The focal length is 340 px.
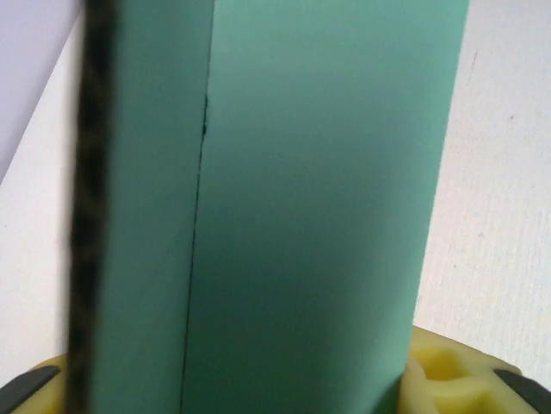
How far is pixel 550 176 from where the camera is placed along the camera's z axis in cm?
19.8

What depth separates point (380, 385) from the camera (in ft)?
0.21

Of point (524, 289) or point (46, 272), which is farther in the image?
point (46, 272)

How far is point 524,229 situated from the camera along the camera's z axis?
7.71 inches

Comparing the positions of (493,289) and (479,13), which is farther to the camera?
(479,13)

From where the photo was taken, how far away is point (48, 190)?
392 mm

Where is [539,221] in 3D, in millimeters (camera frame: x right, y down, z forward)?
(155, 8, 194)

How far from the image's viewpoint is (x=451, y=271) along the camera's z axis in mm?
205

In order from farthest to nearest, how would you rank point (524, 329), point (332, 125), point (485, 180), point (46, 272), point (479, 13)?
point (46, 272) → point (479, 13) → point (485, 180) → point (524, 329) → point (332, 125)

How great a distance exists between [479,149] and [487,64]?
0.209ft

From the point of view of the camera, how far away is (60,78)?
449 millimetres

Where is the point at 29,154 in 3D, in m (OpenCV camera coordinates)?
(-0.311, -0.067, 0.428)

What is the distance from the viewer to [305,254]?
0.06 m

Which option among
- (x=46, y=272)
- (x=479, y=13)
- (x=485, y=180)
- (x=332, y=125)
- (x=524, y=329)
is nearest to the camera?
(x=332, y=125)

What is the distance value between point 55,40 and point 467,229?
53.6 cm

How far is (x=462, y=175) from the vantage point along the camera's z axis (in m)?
0.22

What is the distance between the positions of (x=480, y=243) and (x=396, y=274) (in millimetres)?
175

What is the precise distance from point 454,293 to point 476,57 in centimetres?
16.4

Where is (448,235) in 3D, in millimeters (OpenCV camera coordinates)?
(111, 18, 211)

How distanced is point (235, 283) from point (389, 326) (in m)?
0.03

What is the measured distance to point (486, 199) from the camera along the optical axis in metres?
0.21

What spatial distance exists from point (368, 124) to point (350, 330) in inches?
1.49

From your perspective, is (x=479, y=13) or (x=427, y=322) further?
(x=479, y=13)
